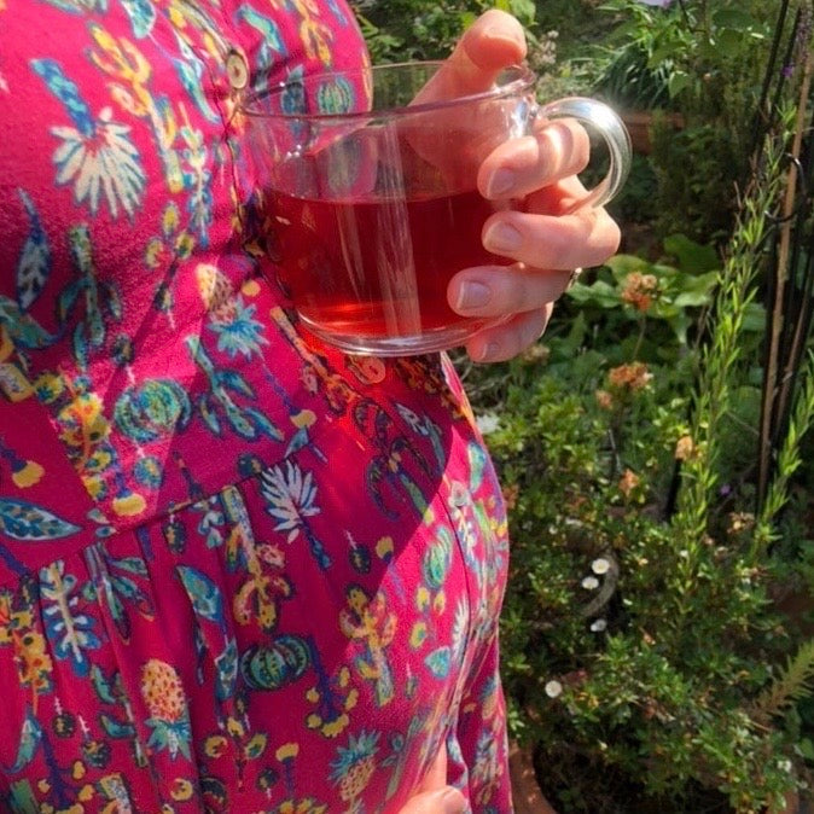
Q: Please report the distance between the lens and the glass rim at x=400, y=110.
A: 0.459 m
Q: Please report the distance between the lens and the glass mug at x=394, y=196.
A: 0.473 m
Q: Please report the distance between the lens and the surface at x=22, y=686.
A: 0.467 m
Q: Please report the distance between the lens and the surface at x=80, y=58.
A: 0.452 m
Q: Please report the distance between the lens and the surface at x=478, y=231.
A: 0.495 m
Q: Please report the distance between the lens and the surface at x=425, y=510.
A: 0.533 m
